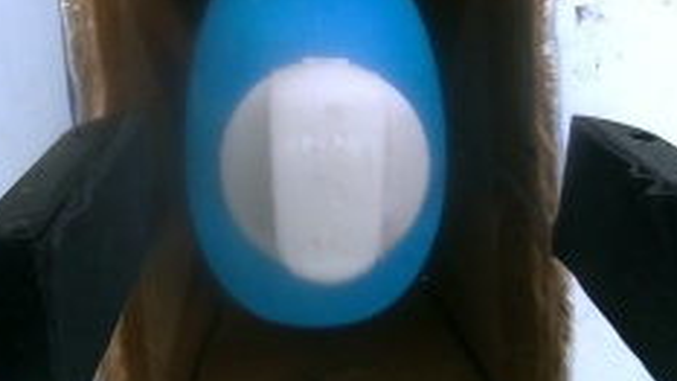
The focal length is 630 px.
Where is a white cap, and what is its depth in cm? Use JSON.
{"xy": [326, 170], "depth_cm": 9.0}
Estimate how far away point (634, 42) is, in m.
0.291
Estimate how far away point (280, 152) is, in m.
0.092
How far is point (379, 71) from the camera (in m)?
0.116
